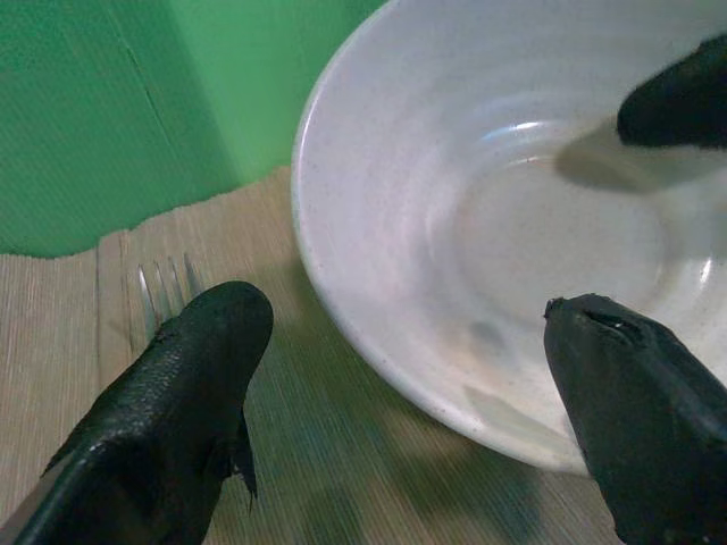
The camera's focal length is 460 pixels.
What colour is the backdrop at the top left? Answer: Bright green
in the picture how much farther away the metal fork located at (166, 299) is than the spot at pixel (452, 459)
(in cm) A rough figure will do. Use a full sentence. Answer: With the spot at pixel (452, 459) set to zero depth, the metal fork located at (166, 299) sits at 6 cm.
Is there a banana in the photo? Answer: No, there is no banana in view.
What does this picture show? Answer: Dark gripper fingers reach over a pale round dish and a metal fork on a light brown surface, with a green backdrop behind them.
